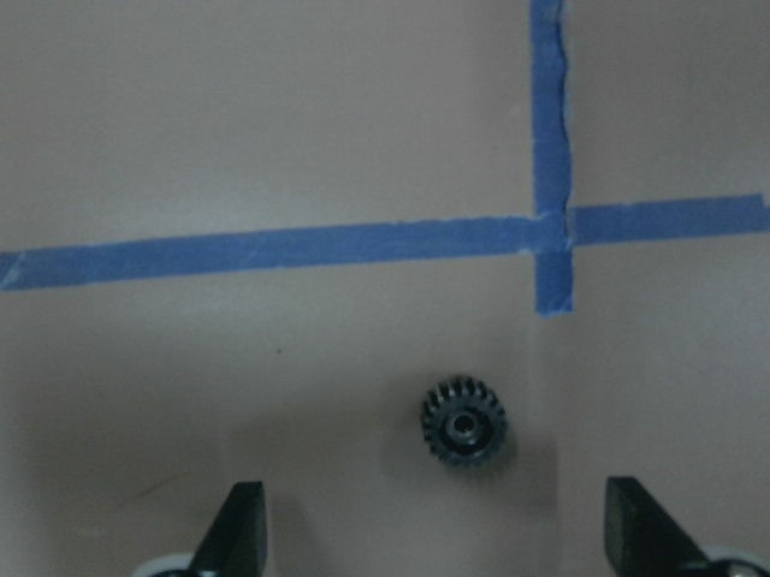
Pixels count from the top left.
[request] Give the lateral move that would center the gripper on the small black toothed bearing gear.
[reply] 0.7 centimetres to the right
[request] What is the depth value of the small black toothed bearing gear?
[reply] around 14.4 centimetres
